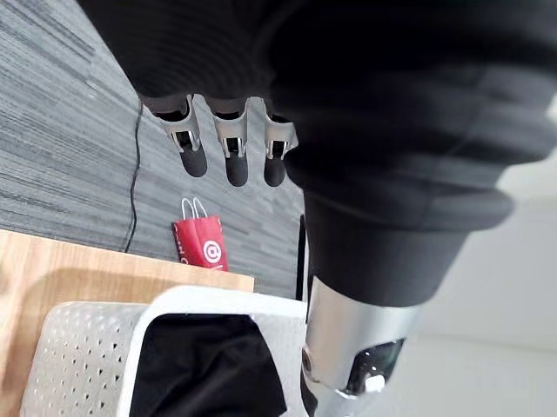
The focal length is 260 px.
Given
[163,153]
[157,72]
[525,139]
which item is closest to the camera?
[525,139]

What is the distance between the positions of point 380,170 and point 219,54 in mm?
49

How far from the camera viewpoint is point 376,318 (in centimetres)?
7.3

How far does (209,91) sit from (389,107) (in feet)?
0.185

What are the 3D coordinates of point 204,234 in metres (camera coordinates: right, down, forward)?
(-0.257, 0.056, 0.852)

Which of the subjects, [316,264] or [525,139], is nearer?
[525,139]

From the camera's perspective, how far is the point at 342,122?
2.23 inches

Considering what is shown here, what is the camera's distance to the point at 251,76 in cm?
7.0

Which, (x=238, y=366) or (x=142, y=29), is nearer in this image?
(x=142, y=29)

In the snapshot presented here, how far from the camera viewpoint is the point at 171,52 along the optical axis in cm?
6.7

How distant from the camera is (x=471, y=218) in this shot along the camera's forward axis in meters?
0.061

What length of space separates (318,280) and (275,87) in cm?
5.4

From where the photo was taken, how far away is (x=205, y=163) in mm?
173

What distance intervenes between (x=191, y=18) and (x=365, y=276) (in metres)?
0.072

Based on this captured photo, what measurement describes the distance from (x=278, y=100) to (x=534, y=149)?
0.058 metres

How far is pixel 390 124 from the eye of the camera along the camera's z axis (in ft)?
0.176

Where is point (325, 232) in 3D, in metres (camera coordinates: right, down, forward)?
(0.011, 0.004, 0.070)

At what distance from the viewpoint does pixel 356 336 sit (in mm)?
78

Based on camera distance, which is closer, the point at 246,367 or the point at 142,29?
the point at 142,29

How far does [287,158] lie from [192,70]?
36mm

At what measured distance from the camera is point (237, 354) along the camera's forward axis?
25.3cm

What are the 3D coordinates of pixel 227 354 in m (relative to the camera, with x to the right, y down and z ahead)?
(-0.053, 0.129, 0.246)

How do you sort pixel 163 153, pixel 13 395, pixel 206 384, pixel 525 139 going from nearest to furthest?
pixel 525 139 < pixel 13 395 < pixel 206 384 < pixel 163 153
